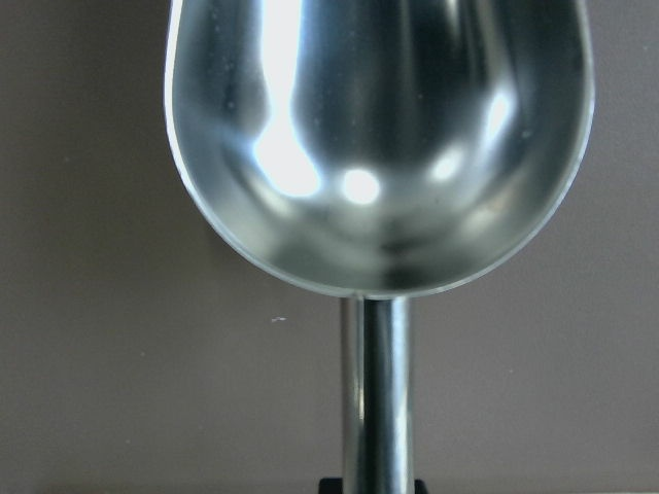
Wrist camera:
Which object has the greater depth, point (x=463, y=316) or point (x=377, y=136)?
point (x=463, y=316)
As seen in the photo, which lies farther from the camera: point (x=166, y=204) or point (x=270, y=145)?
point (x=166, y=204)
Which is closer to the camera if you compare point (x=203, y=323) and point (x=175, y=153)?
point (x=175, y=153)
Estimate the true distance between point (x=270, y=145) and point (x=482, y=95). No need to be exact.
59 mm
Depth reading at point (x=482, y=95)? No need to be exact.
130 mm
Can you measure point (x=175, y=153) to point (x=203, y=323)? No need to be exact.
94 mm
